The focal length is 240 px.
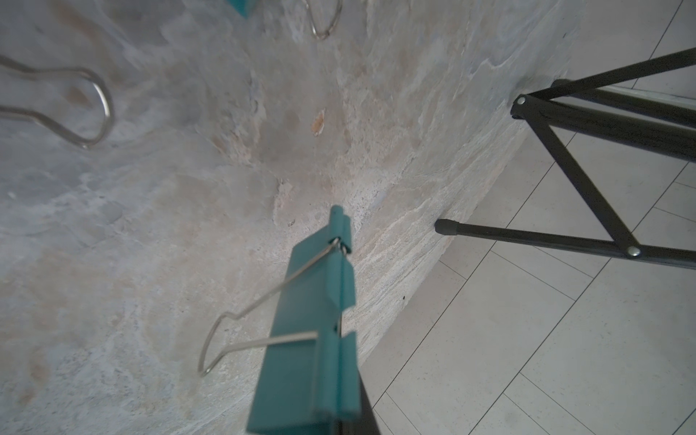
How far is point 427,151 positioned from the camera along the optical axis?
20.9cm

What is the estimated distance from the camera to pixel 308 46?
0.103 m

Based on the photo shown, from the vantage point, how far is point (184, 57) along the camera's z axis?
0.262 feet

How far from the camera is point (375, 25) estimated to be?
11.9 cm

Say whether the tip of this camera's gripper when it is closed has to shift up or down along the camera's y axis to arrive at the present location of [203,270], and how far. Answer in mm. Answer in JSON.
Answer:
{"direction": "up", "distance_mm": 32}

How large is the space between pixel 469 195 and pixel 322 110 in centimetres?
30.3

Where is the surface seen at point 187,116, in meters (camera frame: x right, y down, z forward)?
(-0.054, -0.038, 0.088)

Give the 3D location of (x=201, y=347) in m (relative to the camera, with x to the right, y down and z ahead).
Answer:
(-0.083, 0.067, 0.150)

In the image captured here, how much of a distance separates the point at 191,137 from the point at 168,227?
3.7cm

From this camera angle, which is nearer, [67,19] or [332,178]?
[67,19]

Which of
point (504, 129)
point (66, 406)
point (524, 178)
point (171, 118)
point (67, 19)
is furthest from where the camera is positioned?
point (524, 178)

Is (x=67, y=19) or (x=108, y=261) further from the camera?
(x=108, y=261)

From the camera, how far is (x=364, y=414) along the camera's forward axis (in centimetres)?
6.6

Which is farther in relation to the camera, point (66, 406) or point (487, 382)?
point (487, 382)

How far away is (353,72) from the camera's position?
12.4 centimetres

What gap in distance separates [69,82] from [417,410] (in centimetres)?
53.2

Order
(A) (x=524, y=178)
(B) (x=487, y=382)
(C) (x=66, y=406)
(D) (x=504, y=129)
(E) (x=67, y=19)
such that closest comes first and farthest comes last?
(E) (x=67, y=19)
(C) (x=66, y=406)
(D) (x=504, y=129)
(B) (x=487, y=382)
(A) (x=524, y=178)

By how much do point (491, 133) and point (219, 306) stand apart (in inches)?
12.56

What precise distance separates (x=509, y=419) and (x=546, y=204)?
32.2 centimetres

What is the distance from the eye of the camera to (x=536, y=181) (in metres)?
0.421

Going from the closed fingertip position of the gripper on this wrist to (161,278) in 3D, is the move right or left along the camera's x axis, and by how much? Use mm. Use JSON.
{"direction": "left", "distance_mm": 81}

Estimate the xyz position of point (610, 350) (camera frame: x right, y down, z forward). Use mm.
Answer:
(380, 154, 337)

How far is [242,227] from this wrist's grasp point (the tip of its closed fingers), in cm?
7.9

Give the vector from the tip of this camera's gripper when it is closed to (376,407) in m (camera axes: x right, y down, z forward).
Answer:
(0.073, 0.257, 0.358)

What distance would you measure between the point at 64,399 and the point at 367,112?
0.651 feet

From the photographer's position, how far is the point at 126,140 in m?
0.081

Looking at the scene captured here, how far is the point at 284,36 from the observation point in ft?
0.313
